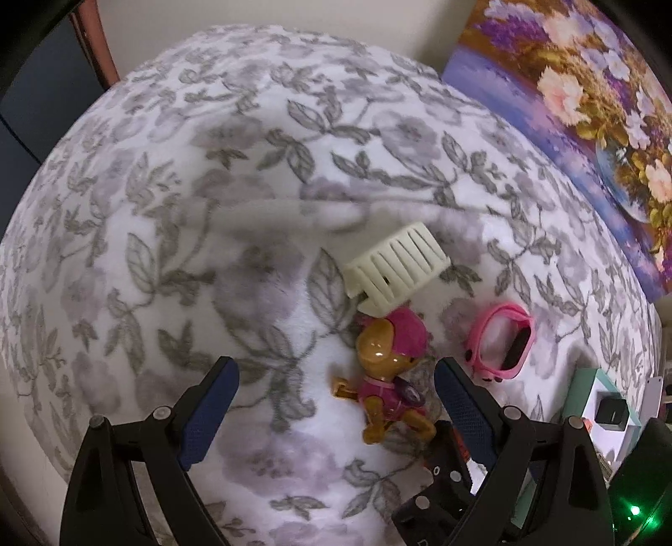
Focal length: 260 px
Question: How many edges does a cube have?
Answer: A cube has twelve edges.

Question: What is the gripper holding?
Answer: The gripper isn't holding anything; its jaws are open.

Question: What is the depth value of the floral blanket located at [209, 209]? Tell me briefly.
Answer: 0.162 meters.

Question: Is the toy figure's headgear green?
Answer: No, the toy figure's headgear is pink.

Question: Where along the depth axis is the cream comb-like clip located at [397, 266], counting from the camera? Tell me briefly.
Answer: 0.123 meters, roughly.

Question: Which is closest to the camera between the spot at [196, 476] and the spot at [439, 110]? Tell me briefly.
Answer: The spot at [196, 476] is closest.

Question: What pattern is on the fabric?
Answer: The fabric has a print of flowers and leafy stems.

